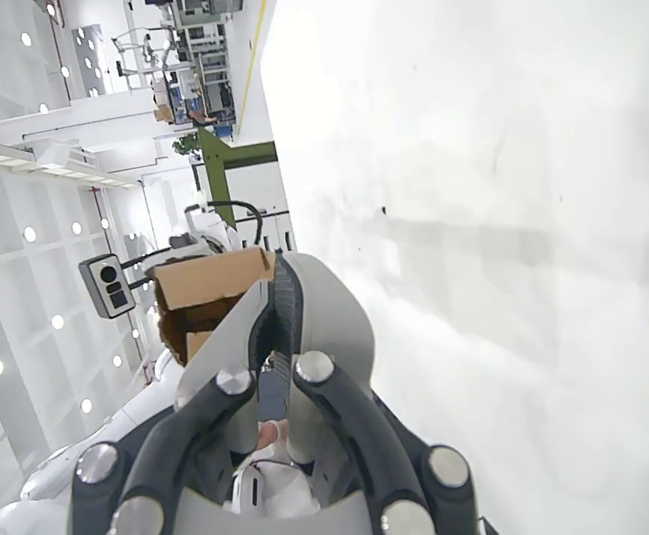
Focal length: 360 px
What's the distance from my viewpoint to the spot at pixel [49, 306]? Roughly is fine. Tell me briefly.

Looks like 4.8 m.

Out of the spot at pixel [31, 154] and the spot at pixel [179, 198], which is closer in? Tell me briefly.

Going with the spot at pixel [31, 154].

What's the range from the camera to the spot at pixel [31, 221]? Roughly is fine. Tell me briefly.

I'd estimate 4.8 m.

